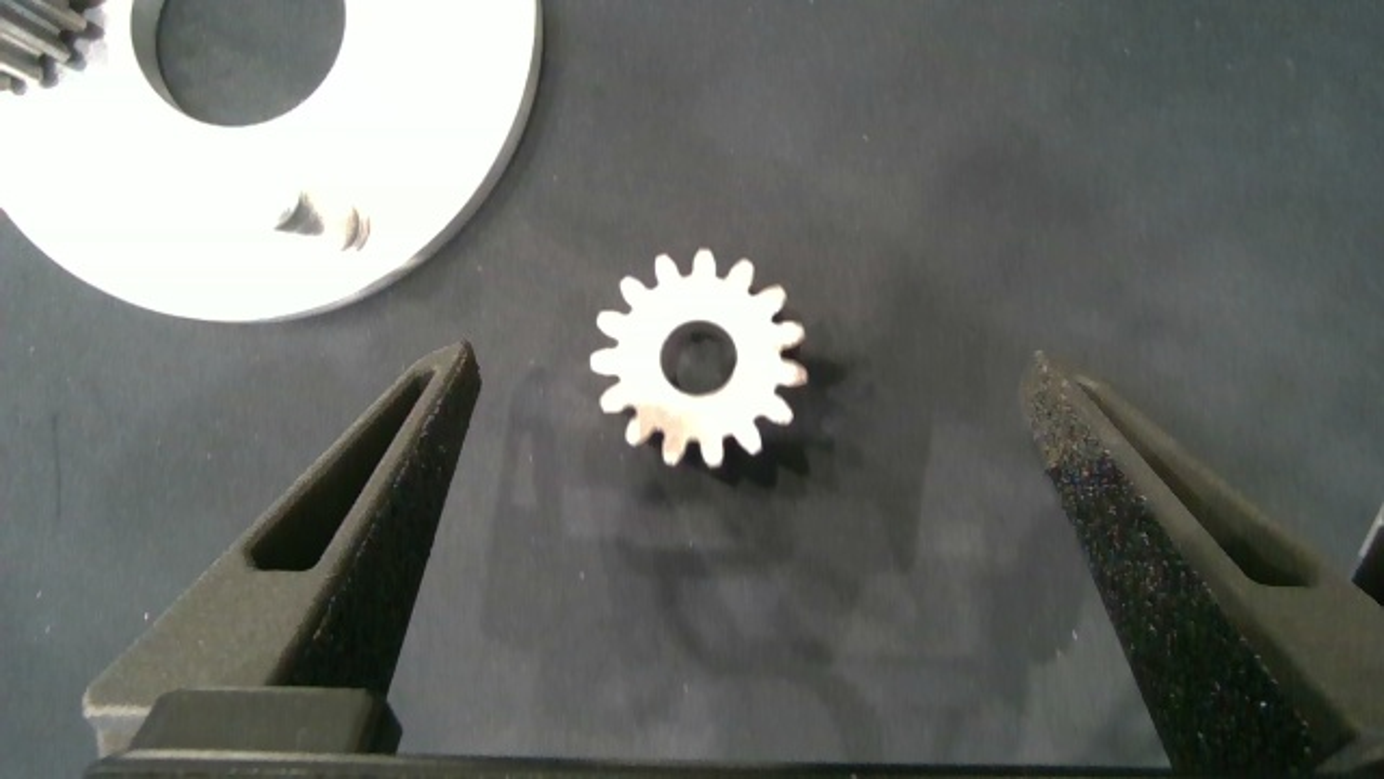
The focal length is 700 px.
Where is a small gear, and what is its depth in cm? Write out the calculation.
Pixel: (699, 299)
Endpoints: (693, 263), (703, 460)
Size in pixels = √((703 - 693)² + (460 - 263)²) = 197 px
Actual size ≈ 3.9 cm
Distance = focal length · actual size / size in pixels = 700 · 3.9 / 197 = 13.9 cm
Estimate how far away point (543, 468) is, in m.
0.16
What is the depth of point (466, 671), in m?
0.16
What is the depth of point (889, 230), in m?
0.17
